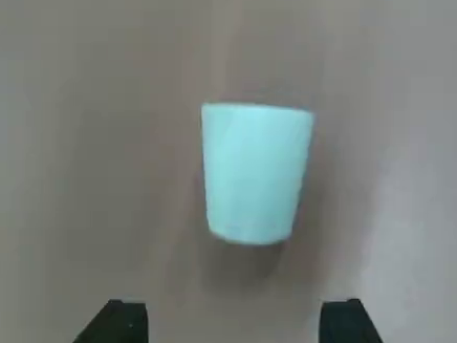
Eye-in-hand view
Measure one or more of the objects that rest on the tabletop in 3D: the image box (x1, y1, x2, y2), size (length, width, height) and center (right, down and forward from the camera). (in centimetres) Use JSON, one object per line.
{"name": "light blue cup", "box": [201, 104, 314, 245], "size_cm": [8.3, 6.7, 7.0], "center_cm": [2.0, 0.5, 26.9]}

